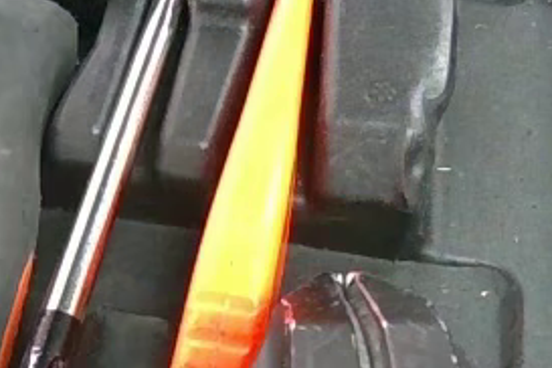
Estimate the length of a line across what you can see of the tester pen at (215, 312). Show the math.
Real size ≈ 1.0 cm
Edge pixels: (186, 305), (266, 325)
Size in pixels = √((266 − 186)² + (325 − 305)²) = 82 px
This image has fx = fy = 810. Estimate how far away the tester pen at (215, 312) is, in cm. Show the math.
Depth = focal length × real size / size in pixels = 810 × 1.0 / 82 = 9.9 cm
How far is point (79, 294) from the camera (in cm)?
10.3
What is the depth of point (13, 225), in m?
0.10
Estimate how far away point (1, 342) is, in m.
0.10
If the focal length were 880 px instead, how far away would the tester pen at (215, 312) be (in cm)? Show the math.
Depth = focal length × real size / size in pixels = 880 × 1.0 / 82 = 10.7 cm
